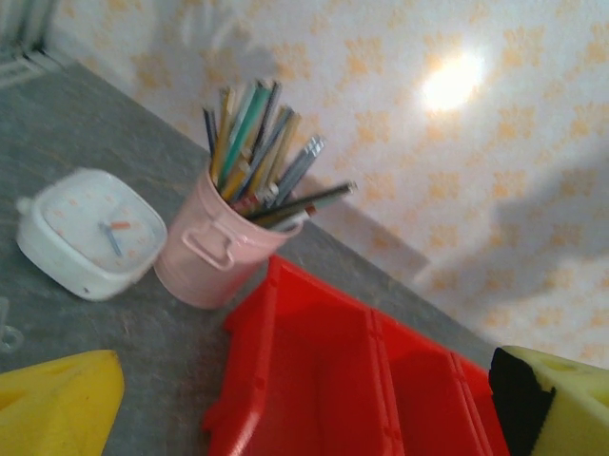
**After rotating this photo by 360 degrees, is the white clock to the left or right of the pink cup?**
left

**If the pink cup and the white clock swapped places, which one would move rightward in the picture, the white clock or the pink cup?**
the white clock

